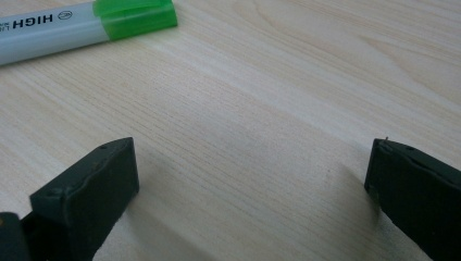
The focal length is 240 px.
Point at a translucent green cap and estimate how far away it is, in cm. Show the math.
Position in the image: (132, 17)
Opposite edges: (101, 20), (176, 20)
Apparent size = 176 - 101 = 75 px
Real size ≈ 4.0 cm
Depth = focal length · real size / apparent size = 240 · 4.0 / 75 = 12.8 cm
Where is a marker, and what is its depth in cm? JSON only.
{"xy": [42, 33], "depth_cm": 12.1}
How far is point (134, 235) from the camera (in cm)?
9.0
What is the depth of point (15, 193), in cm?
9.8
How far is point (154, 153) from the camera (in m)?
0.105
